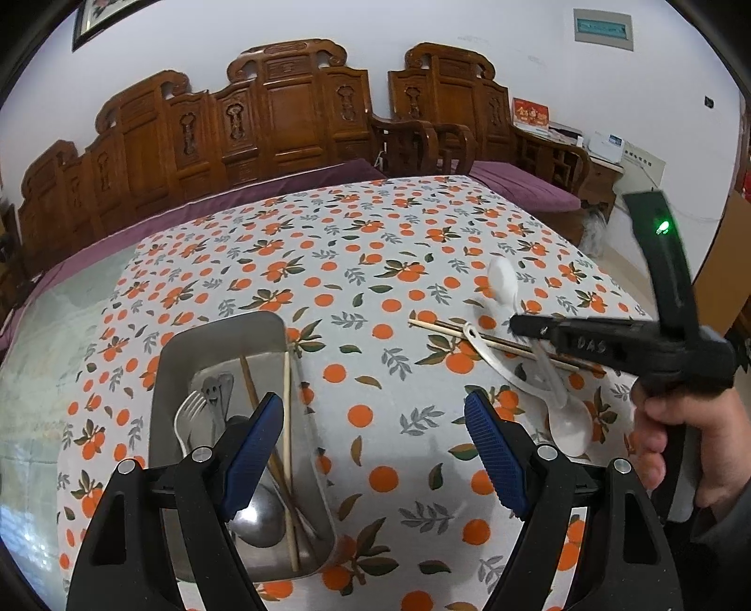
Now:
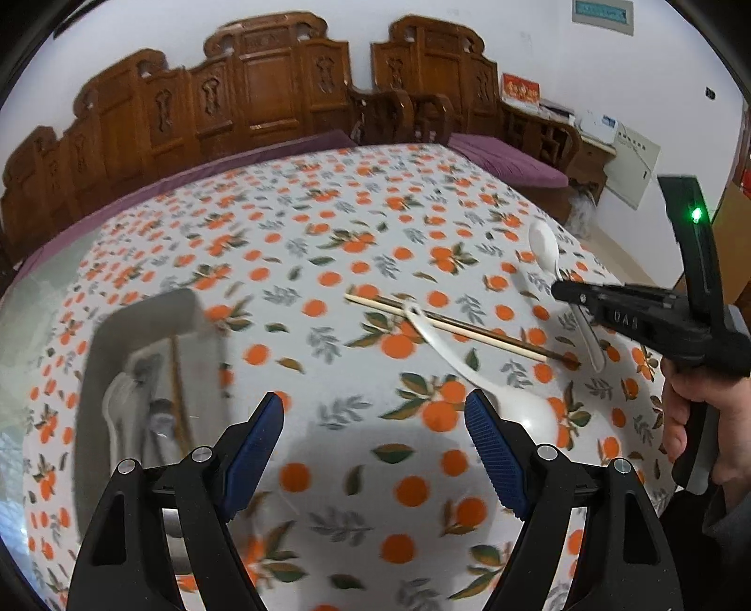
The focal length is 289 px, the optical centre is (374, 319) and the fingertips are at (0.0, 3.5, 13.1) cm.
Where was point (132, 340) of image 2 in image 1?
[199, 359]
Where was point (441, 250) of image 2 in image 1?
[483, 278]
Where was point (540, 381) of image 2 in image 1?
[575, 388]
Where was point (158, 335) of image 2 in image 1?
[227, 356]
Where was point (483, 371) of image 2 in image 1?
[530, 381]
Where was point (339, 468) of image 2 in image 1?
[421, 468]
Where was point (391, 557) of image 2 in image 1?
[471, 539]
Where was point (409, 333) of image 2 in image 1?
[467, 352]
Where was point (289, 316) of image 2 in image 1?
[360, 338]
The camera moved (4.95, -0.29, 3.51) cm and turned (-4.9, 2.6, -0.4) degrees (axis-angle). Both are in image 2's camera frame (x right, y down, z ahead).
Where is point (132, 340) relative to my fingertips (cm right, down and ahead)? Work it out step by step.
Same point in image 1: (199, 359)
Lens distortion: too large to triangulate
Depth ≈ 20.4 cm
Right of the camera ≈ -23.3 cm
Down from the camera ≈ 1.9 cm
Offset = (right, down, depth) − fingertips = (-23.3, 1.9, 20.4) − (0.0, 3.5, 13.1) = (-23.3, -1.6, 7.3) cm
Between the fingers? no
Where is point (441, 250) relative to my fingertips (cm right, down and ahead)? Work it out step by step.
Same point in image 1: (483, 278)
Lens distortion: too large to triangulate
Depth ≈ 32.3 cm
Right of the camera ≈ 7.7 cm
Down from the camera ≈ -8.1 cm
Offset = (right, down, depth) − fingertips = (7.7, -8.1, 32.3) − (0.0, 3.5, 13.1) = (7.7, -11.6, 19.2) cm
Between the fingers? no
